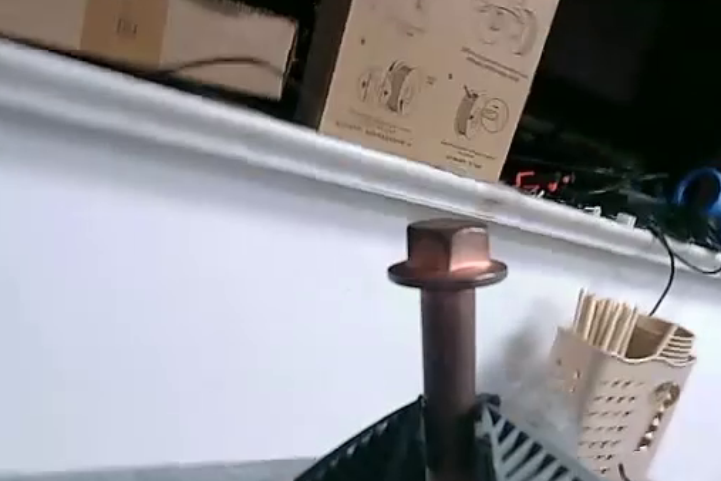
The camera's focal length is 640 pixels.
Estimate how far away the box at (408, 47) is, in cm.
61.1
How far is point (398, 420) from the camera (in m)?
0.127
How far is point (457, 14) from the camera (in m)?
0.562
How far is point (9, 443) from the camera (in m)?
0.450
